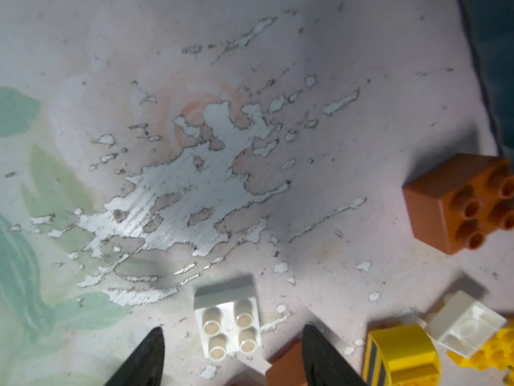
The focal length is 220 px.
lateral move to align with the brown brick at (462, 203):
9.5 centimeters right
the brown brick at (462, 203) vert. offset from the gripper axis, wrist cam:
4.9 centimeters up
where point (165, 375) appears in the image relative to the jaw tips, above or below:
below
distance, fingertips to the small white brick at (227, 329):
1.9 centimeters
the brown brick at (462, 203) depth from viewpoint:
8.9 centimeters
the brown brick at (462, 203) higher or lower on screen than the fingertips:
higher
